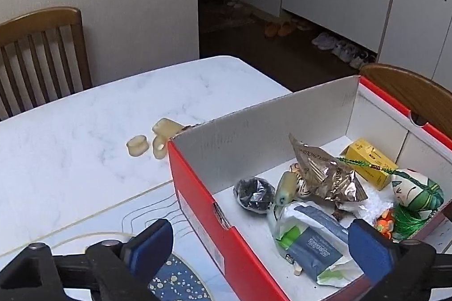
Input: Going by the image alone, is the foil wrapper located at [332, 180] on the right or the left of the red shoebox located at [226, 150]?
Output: right
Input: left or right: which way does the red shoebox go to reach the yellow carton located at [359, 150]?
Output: right
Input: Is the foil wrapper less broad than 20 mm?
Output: no
